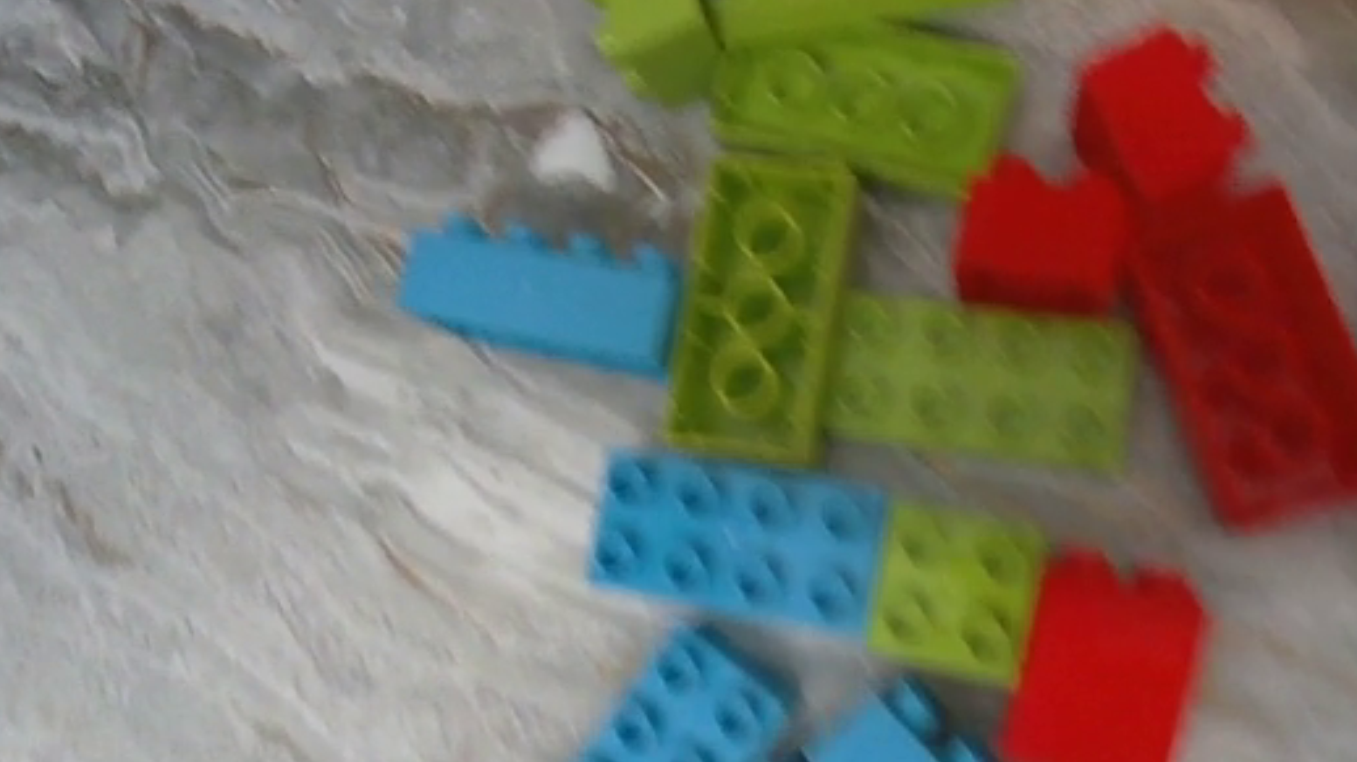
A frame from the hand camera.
Report the longest visible dimension of the green brick at column 774, row 229. -> 6.5 cm
How wide is the lime brick at column 1025, row 386 where the fingers would close on it? -> 3.1 cm
what is distance of the lime brick at column 1025, row 386 to the camera -> 21.9 cm
For a 7 cm opening, is the green brick at column 774, row 229 narrow enough? Reply YES or NO. -> YES
Along the viewing direction, how far away is the blue brick at column 692, row 726? -> 22.1 cm
Compute the real length of the lime brick at column 1025, row 386. -> 6.3 cm
Quick check: how far is the blue brick at column 692, row 726 from the lime brick at column 1025, row 386? -> 10.2 cm
